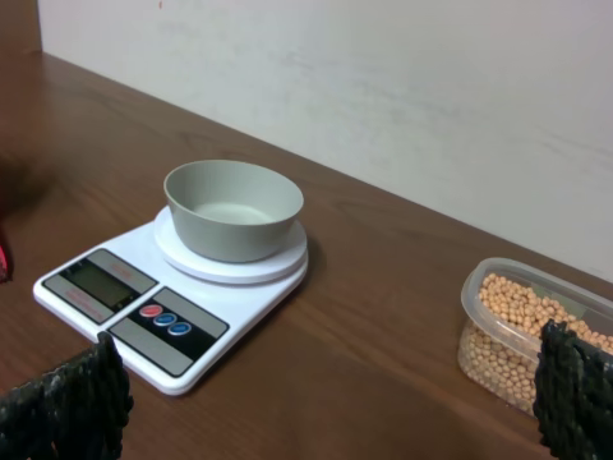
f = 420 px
Operator: Determine whether the bowl @ <234, 202> or the scale @ <178, 302> is closer to the gripper's fingertip. Answer in a sentence.
Robot: Looking at the bowl @ <234, 202> and the scale @ <178, 302>, the one closer to the robot's fingers is the scale.
